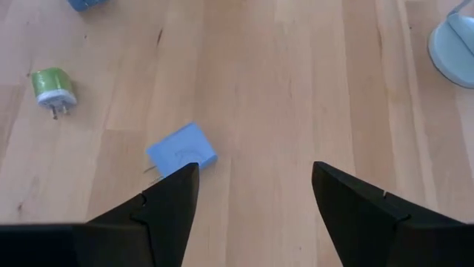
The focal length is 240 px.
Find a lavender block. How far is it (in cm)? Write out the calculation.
Position in the image: (181, 154)
Edges: (157, 168), (207, 139)
Span in pixels = √((207 − 157)² + (168 − 139)²) = 58 px
Physical span ≈ 5.5 cm
Depth = focal length × physical span ÷ span in pixels = 240 × 5.5 ÷ 58 = 22.8 cm
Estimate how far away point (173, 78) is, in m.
0.28
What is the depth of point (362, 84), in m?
0.30
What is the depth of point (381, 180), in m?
0.27
